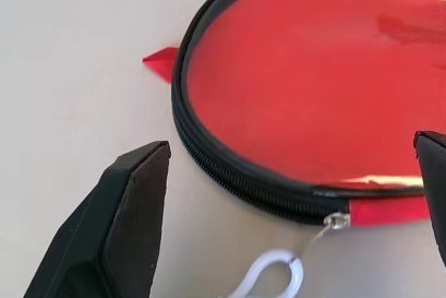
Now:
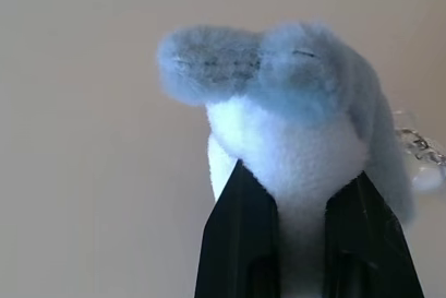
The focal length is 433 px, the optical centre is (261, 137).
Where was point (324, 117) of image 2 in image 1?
out of view
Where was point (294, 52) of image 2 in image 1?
out of view
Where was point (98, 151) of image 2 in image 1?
out of view
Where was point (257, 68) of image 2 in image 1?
out of view
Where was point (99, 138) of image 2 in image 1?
out of view
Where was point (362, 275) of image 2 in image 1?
on the gripper
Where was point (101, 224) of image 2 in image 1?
out of view
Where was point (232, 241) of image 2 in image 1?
on the gripper
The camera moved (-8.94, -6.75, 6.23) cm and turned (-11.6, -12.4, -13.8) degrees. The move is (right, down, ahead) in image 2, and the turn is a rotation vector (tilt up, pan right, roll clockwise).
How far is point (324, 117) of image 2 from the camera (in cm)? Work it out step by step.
Same point in image 1: out of view, so can't triangulate
Estimated depth ≈ 9.0 cm
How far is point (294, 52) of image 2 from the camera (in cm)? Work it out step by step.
Same point in image 1: out of view, so can't triangulate
Estimated depth ≈ 8.6 cm
